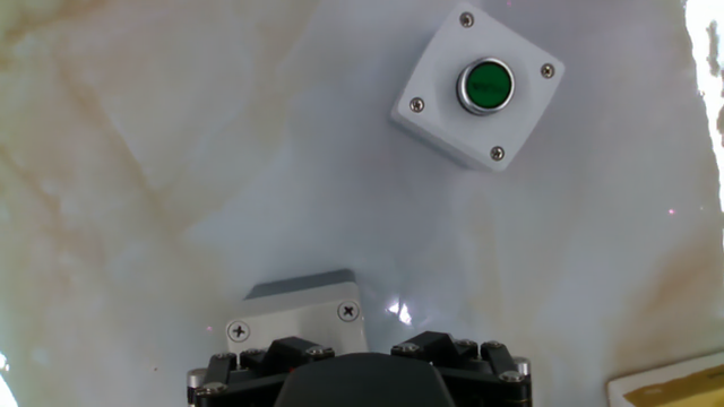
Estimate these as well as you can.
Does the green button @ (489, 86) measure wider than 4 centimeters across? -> no
